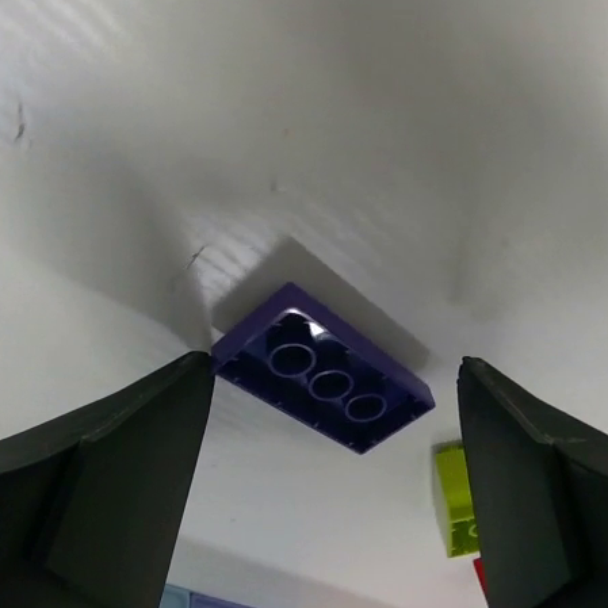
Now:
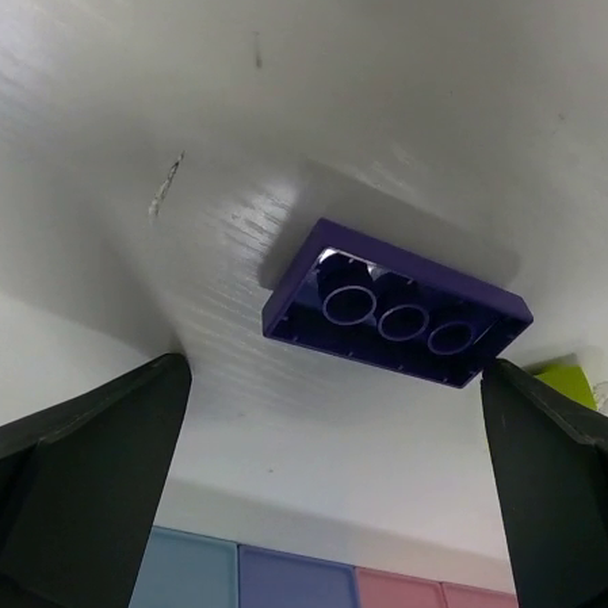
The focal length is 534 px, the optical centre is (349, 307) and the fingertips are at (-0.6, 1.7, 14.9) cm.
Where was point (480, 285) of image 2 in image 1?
[398, 366]
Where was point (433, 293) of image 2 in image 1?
[361, 365]
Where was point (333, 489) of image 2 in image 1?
[286, 540]
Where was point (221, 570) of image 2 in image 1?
out of view
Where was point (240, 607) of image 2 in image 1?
out of view
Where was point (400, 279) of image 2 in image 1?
[340, 347]
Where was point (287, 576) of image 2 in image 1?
out of view
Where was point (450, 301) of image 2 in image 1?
[373, 375]
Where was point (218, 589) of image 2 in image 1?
out of view
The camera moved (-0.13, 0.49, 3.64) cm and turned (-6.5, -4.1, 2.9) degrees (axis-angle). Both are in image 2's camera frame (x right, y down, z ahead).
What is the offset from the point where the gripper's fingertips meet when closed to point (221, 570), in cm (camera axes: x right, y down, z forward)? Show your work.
In image 1: out of view, so can't triangulate
Estimated depth ≈ 22.8 cm
Right of the camera ≈ -5.5 cm
Down from the camera ≈ 11.4 cm
From the fingertips = (right, down, depth) − fingertips = (-5.5, 11.4, 22.8) − (-0.6, 1.7, 14.9) = (-4.9, 9.7, 7.9) cm
Between the fingers? no
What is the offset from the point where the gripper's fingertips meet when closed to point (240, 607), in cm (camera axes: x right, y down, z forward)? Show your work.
In image 1: out of view, so can't triangulate
Estimated depth ≈ 22.4 cm
Right of the camera = (x − centre x) × depth / focal length = (240 − 349) × 22.4 / 534 = -4.6 cm
Down from the camera = (y − centre y) × depth / focal length = (607 − 307) × 22.4 / 534 = 12.6 cm
From the fingertips = (right, down, depth) − fingertips = (-4.6, 12.6, 22.4) − (-0.6, 1.7, 14.9) = (-4.0, 10.9, 7.5) cm
Between the fingers? no
